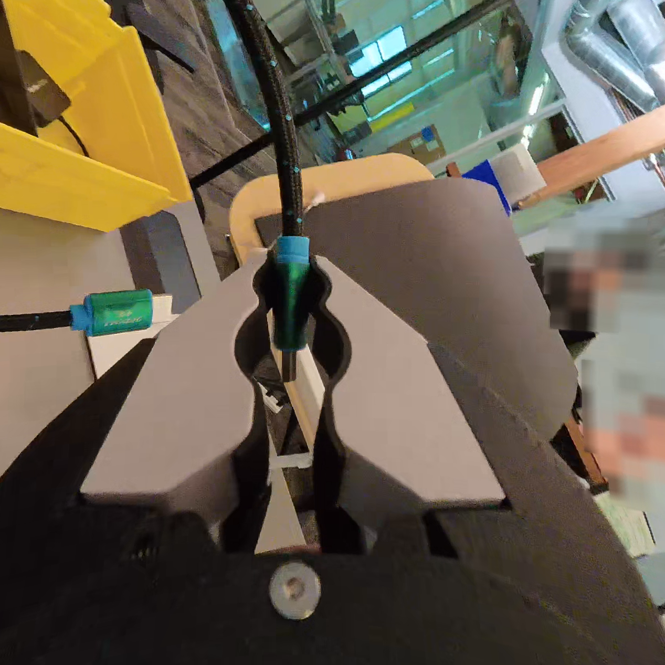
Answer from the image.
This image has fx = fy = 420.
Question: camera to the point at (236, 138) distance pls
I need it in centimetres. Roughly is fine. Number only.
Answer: 310

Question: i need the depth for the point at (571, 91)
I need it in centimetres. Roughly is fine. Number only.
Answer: 354

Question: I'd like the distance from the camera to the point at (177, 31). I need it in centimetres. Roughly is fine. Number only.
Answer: 275

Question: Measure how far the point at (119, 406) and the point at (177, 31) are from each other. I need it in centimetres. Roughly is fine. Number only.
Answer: 361

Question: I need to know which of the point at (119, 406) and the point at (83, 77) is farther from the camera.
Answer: point at (83, 77)

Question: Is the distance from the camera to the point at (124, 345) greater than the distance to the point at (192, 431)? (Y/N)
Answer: Y

